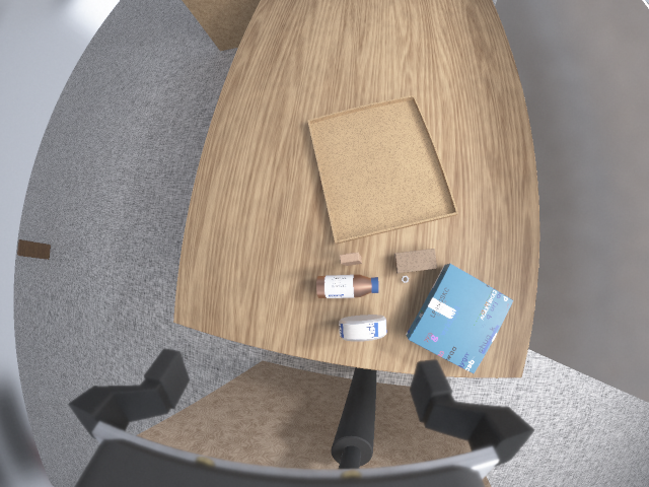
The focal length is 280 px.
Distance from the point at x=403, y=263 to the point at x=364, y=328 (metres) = 0.143
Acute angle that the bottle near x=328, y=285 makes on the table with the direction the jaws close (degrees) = 3
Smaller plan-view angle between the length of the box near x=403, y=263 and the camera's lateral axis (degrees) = 5
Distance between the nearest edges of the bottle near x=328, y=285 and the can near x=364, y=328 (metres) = 0.036
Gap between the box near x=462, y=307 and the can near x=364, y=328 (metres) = 0.041
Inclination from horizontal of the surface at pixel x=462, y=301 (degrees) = 0
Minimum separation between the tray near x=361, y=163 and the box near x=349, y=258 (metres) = 0.033
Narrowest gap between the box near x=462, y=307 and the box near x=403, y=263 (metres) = 0.013
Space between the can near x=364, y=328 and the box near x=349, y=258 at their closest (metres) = 0.098
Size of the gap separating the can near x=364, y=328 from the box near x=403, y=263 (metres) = 0.082
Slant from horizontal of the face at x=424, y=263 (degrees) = 1
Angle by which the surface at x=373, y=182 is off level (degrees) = 0
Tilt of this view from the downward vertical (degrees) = 13
